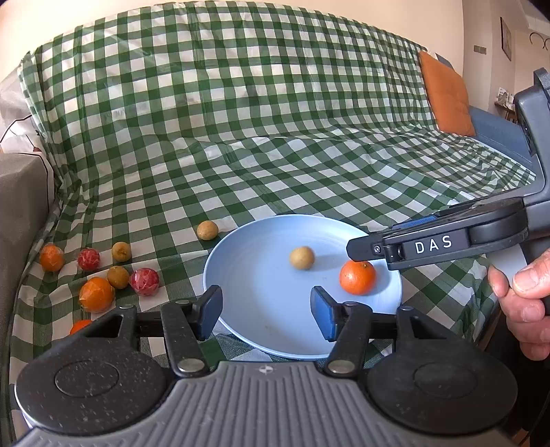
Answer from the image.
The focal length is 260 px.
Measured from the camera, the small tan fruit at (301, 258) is 27.1 cm away.
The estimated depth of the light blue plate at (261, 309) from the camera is 23.3 cm.
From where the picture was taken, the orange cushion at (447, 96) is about 86.2 cm away.
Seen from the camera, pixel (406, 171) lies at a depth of 47.0 cm.
